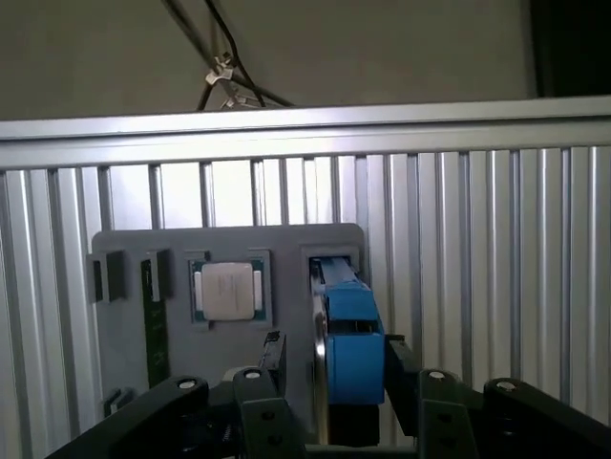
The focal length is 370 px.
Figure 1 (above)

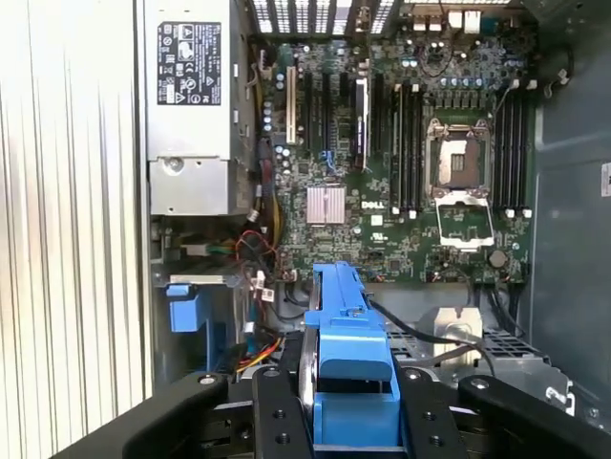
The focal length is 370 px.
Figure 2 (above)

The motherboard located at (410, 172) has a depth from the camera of 44 cm.
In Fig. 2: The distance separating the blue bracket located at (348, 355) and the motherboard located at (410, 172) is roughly 38 cm.
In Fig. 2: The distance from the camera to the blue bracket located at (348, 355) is 9 cm.
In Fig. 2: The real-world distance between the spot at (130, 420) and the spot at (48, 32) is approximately 54 cm.
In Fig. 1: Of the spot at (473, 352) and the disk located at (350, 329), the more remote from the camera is the spot at (473, 352).
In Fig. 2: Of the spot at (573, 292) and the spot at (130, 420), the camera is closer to the spot at (130, 420).
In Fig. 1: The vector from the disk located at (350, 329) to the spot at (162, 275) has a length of 18 cm.
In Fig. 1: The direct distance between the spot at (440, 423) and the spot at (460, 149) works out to 25 cm.
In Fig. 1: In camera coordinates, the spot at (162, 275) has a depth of 27 cm.
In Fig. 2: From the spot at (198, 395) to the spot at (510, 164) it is 46 cm.
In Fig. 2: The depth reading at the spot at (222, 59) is 29 cm.
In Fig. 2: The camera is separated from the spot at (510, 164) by 44 cm.
